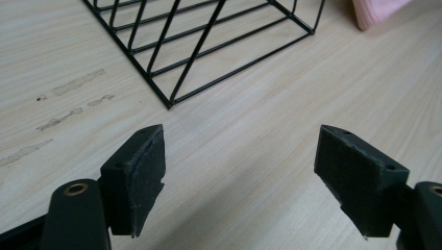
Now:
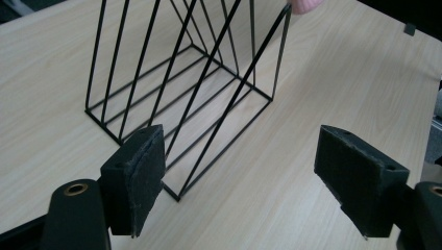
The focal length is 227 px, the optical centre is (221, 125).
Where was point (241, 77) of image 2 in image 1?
[276, 3]
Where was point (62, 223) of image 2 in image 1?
on the gripper
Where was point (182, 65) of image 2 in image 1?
out of view
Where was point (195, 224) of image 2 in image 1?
[186, 140]
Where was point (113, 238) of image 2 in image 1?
[68, 129]
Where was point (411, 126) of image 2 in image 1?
out of view
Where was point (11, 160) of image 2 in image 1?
out of view
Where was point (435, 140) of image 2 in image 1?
out of view
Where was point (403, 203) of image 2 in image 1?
on the gripper
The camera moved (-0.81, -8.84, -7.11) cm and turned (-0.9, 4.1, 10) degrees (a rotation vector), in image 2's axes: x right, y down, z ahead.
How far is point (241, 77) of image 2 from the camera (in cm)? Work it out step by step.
Same point in image 1: (276, 3)
Lens distortion: small
Without the rotation = (276, 3) rotated by (0.9, -4.1, -10) degrees = (237, -7)
Disparity in y = -7 − 77 = -84 px
Pixels from centre = -7 − 125 = -132 px
Depth = (focal length × move down − pixels from centre × move ahead) / disparity = (227 × (-8.84) − (-132) × (-7.11)) / (-84) = (-2006.68 − 938.52) / (-84) = -2945.2 / (-84) = 35.1 cm
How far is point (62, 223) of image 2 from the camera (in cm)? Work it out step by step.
Same point in image 1: it moves with the camera, so can't triangulate
Depth by eye ≈ 5.3 cm
